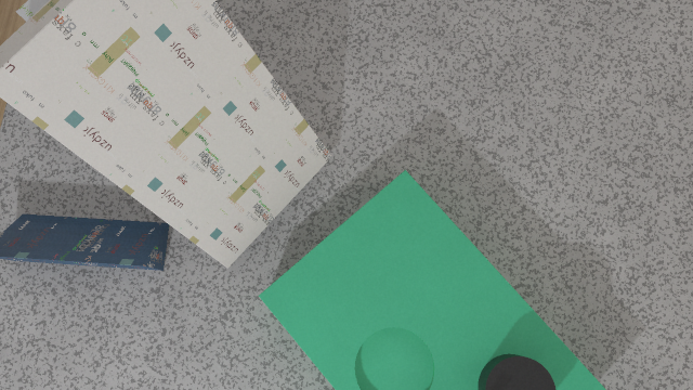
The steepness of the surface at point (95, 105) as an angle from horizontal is 59°.
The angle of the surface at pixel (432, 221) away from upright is 90°.
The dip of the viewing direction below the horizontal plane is 78°.
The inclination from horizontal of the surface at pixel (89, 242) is 51°.
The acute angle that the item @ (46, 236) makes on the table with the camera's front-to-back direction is 82°.
